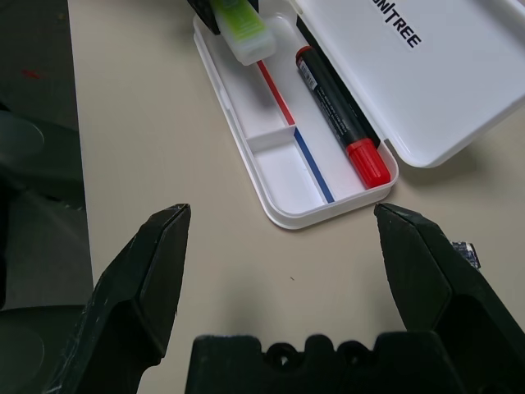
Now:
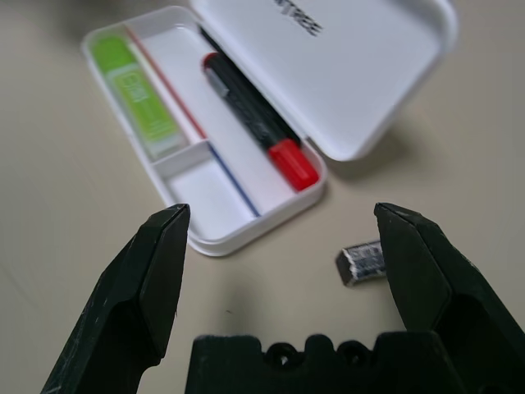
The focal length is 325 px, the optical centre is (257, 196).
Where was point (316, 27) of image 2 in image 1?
[415, 39]
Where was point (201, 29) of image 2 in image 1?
[299, 21]
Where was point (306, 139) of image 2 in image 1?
[385, 141]
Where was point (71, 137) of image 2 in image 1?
[177, 104]
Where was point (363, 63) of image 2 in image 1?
[457, 80]
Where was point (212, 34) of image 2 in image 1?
[310, 28]
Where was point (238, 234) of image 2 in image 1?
[310, 213]
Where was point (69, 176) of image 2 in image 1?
[172, 137]
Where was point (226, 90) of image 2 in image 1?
[315, 84]
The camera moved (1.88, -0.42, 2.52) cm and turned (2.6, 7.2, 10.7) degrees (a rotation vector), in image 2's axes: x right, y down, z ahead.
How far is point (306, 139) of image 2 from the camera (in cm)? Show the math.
In image 1: (385, 141)
Lens distortion: small
Without the rotation = (385, 141) rotated by (-2.6, -7.2, -10.7) degrees = (329, 140)
Disparity in x = 329 - 306 = 23 px
Pixels from centre = 329 - 257 = 72 px
Depth = (focal length * move right - pixels from centre * move ahead) / disparity = (325 * 1.88 - 72 * 2.52) / 23 = (611 - 181.44) / 23 = 429.56 / 23 = 18.7 cm
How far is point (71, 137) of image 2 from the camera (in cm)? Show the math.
In image 1: (177, 104)
Lens distortion: small
Without the rotation = (177, 104) rotated by (-2.6, -7.2, -10.7) degrees = (118, 137)
Disparity in x = 118 - 71 = 47 px
Pixels from centre = 118 - 257 = -139 px
Depth = (focal length * move right - pixels from centre * move ahead) / disparity = (325 * 1.88 - (-139) * 2.52) / 47 = (611 - (-350.28)) / 47 = 961.28 / 47 = 20.5 cm
